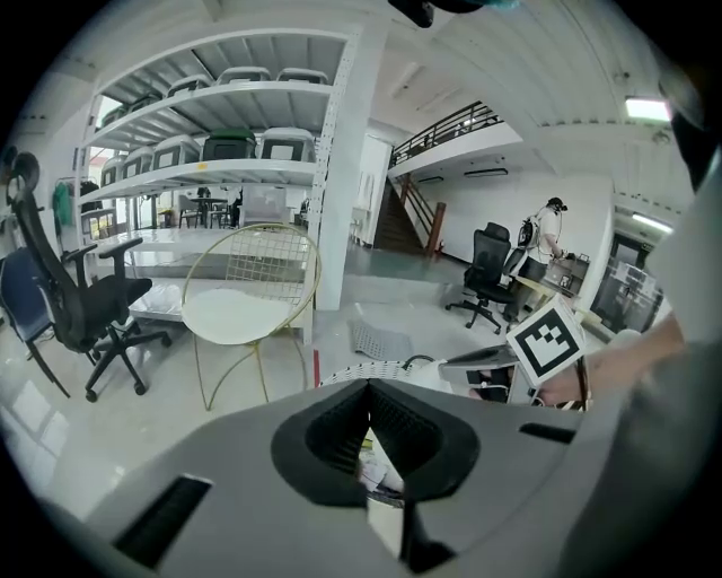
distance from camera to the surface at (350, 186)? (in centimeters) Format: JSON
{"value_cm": 111.5}
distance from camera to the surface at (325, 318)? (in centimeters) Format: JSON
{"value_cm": 135.9}
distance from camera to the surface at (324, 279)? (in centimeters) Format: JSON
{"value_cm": 136.2}
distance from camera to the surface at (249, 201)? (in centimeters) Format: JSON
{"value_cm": 138.5}
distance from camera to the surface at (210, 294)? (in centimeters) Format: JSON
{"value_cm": 52.9}
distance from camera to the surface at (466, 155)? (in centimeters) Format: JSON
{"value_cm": 254.2}
